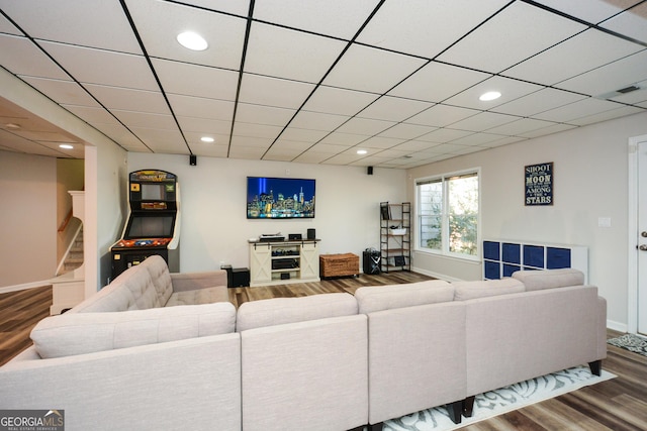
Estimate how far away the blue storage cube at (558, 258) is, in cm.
367.8
